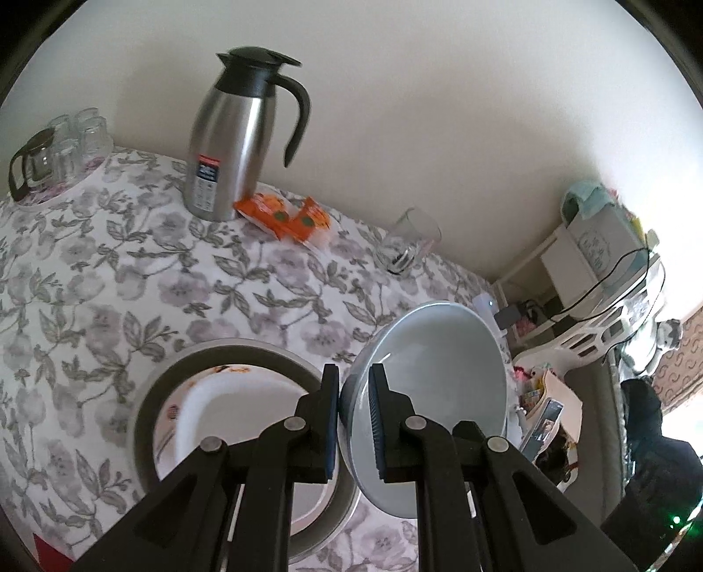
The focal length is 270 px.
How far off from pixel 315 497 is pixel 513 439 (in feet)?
1.477

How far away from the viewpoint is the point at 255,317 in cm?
34.4

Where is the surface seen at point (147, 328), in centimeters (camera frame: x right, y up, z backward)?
(-25.0, -3.2, -26.2)

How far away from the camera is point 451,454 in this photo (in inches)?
2.38

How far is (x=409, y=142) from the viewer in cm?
45.0

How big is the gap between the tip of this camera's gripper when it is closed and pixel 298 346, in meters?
0.234

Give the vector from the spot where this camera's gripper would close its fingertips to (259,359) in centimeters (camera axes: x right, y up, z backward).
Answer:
(-9.2, -2.3, -12.9)

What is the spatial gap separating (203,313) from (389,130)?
44.5 centimetres

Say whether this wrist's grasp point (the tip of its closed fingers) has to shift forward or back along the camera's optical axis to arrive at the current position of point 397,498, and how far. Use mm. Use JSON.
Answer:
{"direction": "back", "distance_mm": 23}

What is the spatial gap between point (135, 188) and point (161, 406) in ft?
1.314

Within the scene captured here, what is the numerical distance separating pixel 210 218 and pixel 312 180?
0.233m

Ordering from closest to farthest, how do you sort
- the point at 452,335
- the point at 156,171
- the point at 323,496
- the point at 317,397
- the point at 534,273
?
the point at 317,397
the point at 452,335
the point at 323,496
the point at 156,171
the point at 534,273

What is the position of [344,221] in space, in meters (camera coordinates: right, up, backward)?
(-0.012, 0.165, -0.535)

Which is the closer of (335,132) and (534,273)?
(335,132)

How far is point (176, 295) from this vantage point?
30.2cm

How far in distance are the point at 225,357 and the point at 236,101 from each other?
1.017ft

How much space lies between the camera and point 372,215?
59.1cm

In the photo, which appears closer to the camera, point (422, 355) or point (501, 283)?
point (422, 355)

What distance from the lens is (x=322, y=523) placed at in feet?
0.645

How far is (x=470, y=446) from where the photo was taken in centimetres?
6.9

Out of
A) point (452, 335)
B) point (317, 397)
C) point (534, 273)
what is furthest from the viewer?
point (534, 273)

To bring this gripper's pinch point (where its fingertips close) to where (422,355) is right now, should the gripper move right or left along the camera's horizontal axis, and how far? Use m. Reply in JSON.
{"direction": "right", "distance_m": 0.040}

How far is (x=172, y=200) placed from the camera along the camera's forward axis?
36.8 centimetres

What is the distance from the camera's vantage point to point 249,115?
273mm

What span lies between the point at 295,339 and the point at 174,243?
0.771 feet

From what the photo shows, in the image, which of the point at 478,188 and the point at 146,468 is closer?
the point at 146,468

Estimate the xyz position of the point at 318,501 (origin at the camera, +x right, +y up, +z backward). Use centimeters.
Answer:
(-3.1, -19.2, -20.9)
